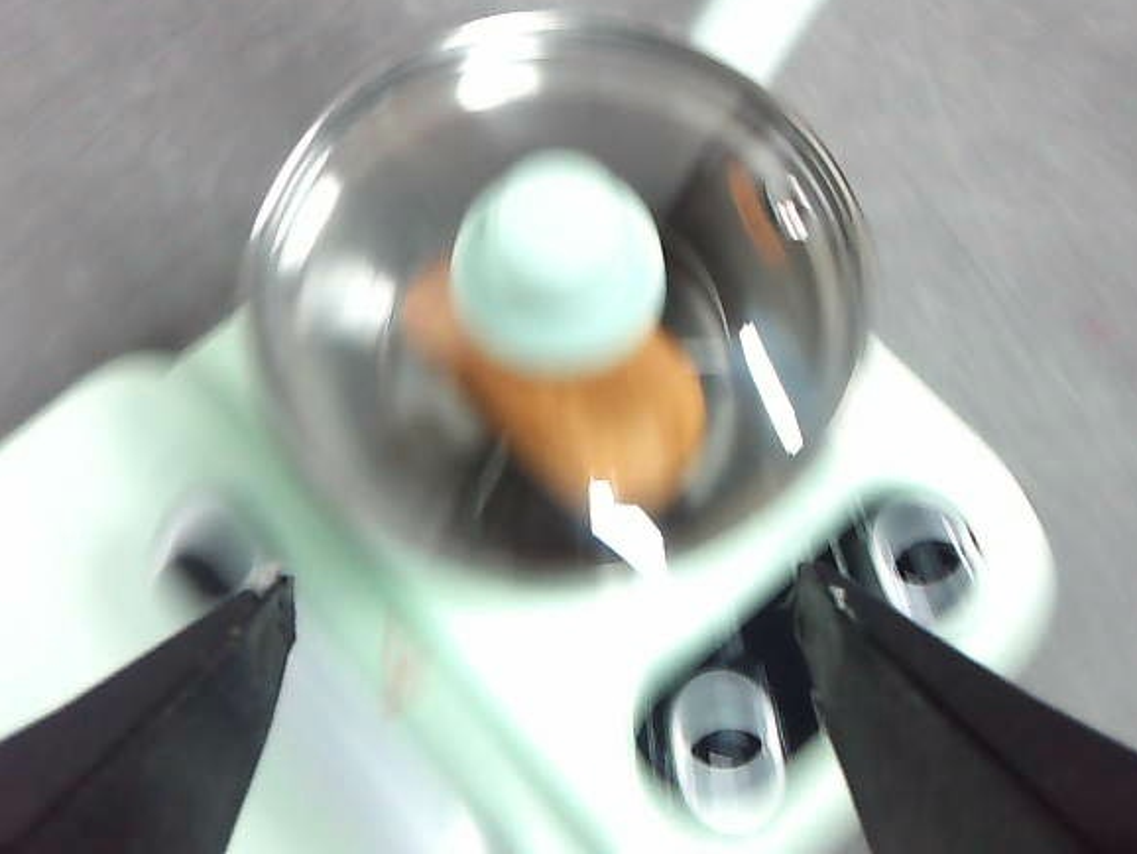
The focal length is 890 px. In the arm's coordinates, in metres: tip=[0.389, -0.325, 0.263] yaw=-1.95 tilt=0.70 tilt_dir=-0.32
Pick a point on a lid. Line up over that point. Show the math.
Lid: at (557, 288)
Spot straight below the gripper: (584, 658)
Error right in the image ≈ -0.001 m
Error up in the image ≈ 0.070 m
Image right, in the arm's axes = (cos(yaw), sin(yaw)) = (cos(-1.95), sin(-1.95)) = (-0.370, -0.929)
Image up, in the arm's axes = (-sin(yaw), cos(yaw)) = (0.929, -0.370)
Move = error right × image right + error up × image up = -0.001 × (-0.370, -0.929) + 0.070 × (0.929, -0.370) = (0.065, -0.025) m
Target = tip + move = (0.389, -0.325) + (0.065, -0.025) = (0.454, -0.350) m
Length of the move = √(0.065² + (-0.025)²) = 0.070 m
Lined up already (within 0.02 m)? 0.070 ≥ 0.02, so no
